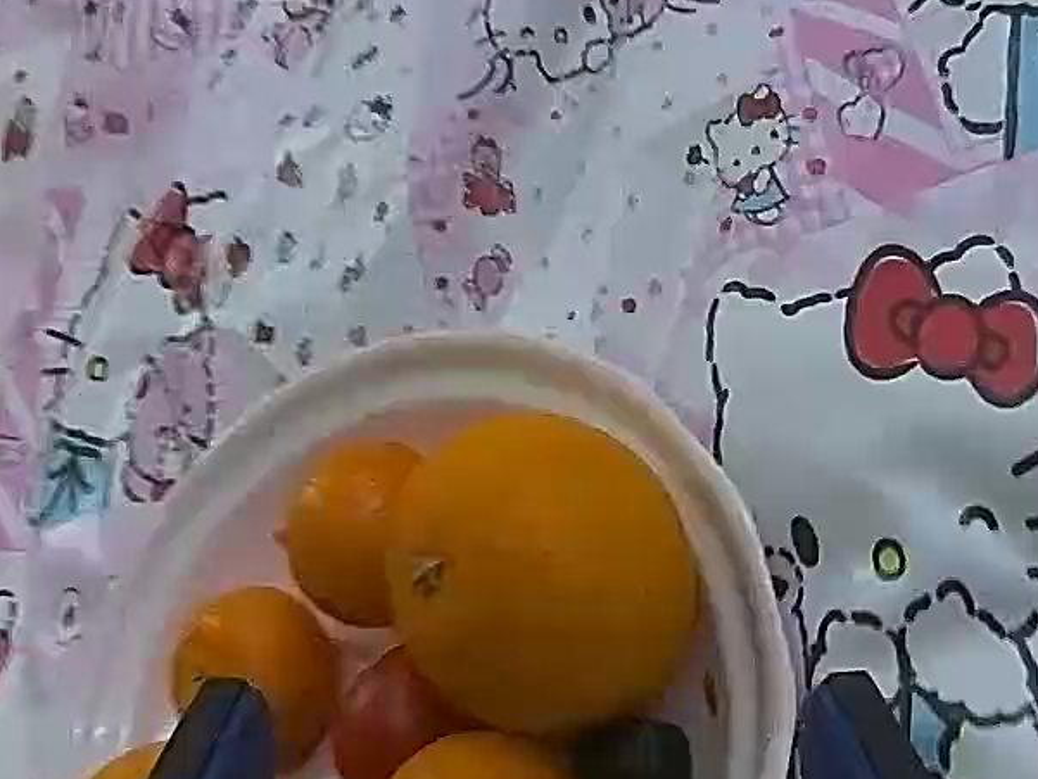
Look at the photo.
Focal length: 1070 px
distance camera to the large orange near (x=536, y=551): 7.4 in
the large orange near (x=536, y=551) width (real): 2.2 in
the red tomato near (x=391, y=714) depth estimate: 8.7 in
